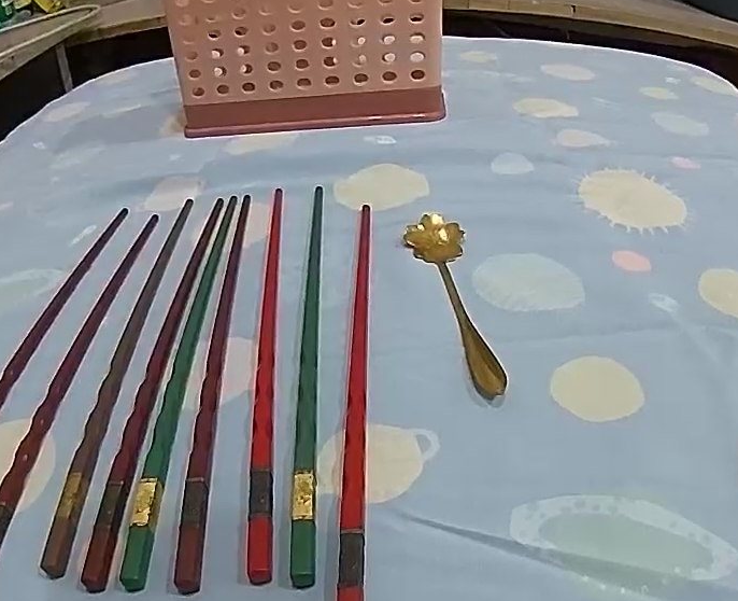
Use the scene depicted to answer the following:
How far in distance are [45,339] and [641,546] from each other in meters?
0.266

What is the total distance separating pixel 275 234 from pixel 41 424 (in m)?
0.148

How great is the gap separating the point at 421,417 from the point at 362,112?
28.1cm

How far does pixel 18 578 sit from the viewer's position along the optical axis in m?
0.187

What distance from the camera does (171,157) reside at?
0.439 metres

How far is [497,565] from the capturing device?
7.13 inches

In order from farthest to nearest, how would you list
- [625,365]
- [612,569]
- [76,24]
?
[76,24], [625,365], [612,569]

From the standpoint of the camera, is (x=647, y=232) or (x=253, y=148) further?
(x=253, y=148)

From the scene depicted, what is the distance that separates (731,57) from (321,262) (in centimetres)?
68.6

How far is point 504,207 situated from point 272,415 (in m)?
0.179

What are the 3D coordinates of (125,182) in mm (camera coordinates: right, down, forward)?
(-158, -84, 416)

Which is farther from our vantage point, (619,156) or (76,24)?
(76,24)

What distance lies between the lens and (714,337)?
0.844ft

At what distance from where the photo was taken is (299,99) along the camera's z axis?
0.448m

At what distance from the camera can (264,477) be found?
210 mm

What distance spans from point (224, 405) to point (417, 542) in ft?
0.307

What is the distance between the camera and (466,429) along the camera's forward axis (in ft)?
0.741

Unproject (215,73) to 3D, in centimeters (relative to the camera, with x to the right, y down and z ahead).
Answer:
(-10.5, -16.3, 44.1)

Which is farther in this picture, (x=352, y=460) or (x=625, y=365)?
(x=625, y=365)

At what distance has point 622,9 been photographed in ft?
2.284

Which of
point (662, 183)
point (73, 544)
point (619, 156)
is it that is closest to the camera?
point (73, 544)

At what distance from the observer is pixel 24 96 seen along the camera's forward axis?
27.99 inches

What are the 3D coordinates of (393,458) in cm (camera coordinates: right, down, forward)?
(0.8, 5.2, 21.7)
